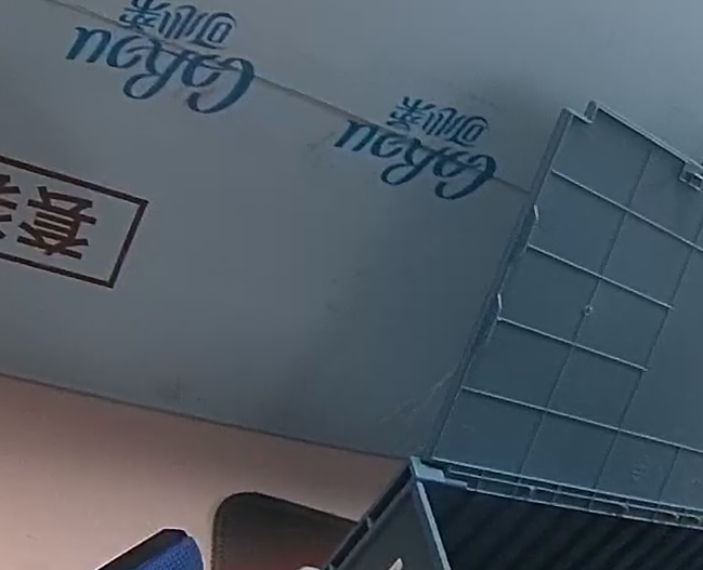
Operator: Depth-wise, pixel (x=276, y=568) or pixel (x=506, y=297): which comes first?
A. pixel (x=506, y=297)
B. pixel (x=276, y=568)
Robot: A.
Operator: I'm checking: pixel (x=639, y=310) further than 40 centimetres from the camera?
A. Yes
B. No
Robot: B.
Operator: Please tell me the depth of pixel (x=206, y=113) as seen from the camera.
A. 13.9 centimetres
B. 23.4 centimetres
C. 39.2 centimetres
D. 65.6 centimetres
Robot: B.
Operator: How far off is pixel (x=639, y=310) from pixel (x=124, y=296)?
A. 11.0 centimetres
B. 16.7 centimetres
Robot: B.
